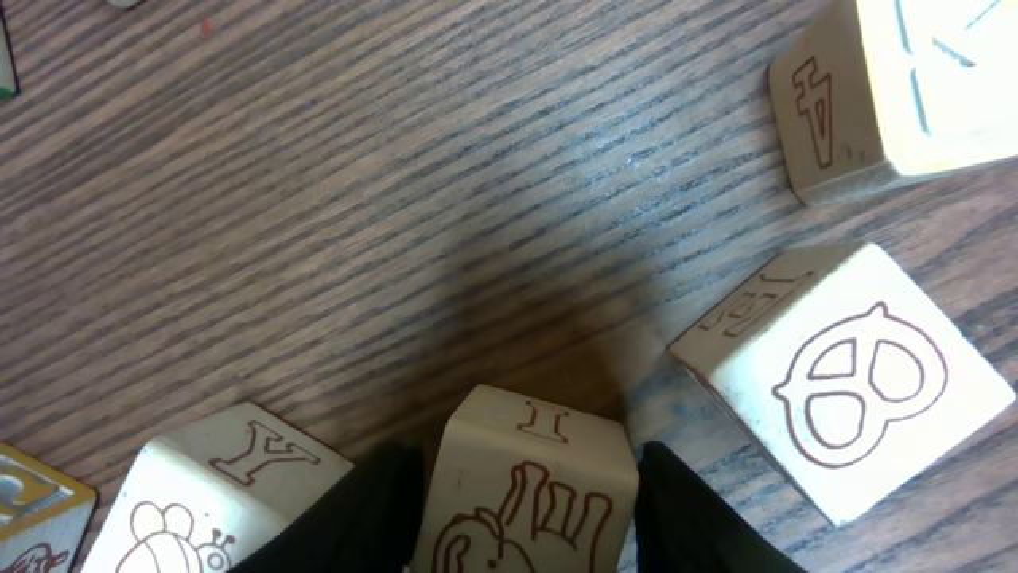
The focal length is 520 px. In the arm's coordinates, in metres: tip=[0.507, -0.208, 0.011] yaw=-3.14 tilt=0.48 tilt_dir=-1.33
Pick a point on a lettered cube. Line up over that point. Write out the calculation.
Lettered cube: pixel (48, 502)
Going straight down, the gripper lands at: (505, 470)
Gap right in the picture ≈ -0.100 m
Gap up in the picture ≈ -0.014 m
Picture right, in the arm's axes = (cos(yaw), sin(yaw)) = (cos(-3.14), sin(-3.14)) = (-1.000, -0.002)
Picture up, in the arm's axes = (-sin(yaw), cos(yaw)) = (0.002, -1.000)
Move = gap right · picture right + gap up · picture up = -0.100 · (-1.000, -0.002) + (-0.014) · (0.002, -1.000) = (0.100, 0.014) m
New position = tip + move = (0.507, -0.208) + (0.100, 0.014) = (0.607, -0.194) m
Length of the move = √(0.100² + 0.014²) = 0.101 m
Lined up before moving (within 0.02 m)? 0.101 ≥ 0.02, so no
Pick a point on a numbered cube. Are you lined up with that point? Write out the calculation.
Numbered cube: pixel (847, 374)
Going straight down, the gripper lands at: (505, 470)
Gap right in the picture ≈ 0.050 m
Gap up in the picture ≈ 0.022 m
Picture right, in the arm's axes = (cos(yaw), sin(yaw)) = (cos(-3.14), sin(-3.14)) = (-1.000, -0.002)
Picture up, in the arm's axes = (-sin(yaw), cos(yaw)) = (0.002, -1.000)
Move = gap right · picture right + gap up · picture up = 0.050 · (-1.000, -0.002) + 0.022 · (0.002, -1.000) = (-0.050, -0.022) m
New position = tip + move = (0.507, -0.208) + (-0.050, -0.022) = (0.457, -0.230) m
Length of the move = √((-0.050)² + (-0.022)²) = 0.055 m
Lined up (within 0.02 m)? 0.055 ≥ 0.02, so no
